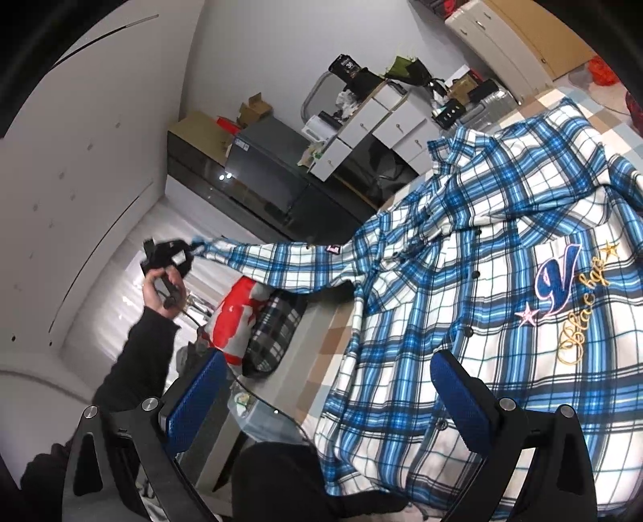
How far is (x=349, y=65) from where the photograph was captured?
0.97m

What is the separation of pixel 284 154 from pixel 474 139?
5.347 ft

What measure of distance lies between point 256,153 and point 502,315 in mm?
1883

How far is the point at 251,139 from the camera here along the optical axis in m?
1.58

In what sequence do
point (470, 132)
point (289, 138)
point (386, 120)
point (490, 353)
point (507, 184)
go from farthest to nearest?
point (289, 138) > point (386, 120) > point (470, 132) > point (507, 184) > point (490, 353)

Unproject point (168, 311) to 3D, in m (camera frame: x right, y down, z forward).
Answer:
(-0.275, 0.057, 0.355)

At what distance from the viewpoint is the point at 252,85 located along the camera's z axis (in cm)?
152.0

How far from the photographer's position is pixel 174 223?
237.1 centimetres

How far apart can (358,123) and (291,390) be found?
1.39m

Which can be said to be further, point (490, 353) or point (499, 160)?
point (499, 160)

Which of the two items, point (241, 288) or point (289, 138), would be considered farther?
point (289, 138)

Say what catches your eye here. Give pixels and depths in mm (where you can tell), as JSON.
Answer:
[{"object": "embroidered logo", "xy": [563, 277]}, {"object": "red bag", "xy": [233, 317], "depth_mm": 473}, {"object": "checked table cover", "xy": [334, 333]}]

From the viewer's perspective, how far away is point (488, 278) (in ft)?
0.72

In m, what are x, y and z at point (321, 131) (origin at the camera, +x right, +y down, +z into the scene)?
(-0.052, -0.927, 1.364)

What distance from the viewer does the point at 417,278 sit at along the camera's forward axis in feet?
1.11

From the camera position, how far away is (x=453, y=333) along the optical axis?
21.3 cm

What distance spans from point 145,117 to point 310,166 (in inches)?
57.39

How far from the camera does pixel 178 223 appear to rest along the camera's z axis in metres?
2.40
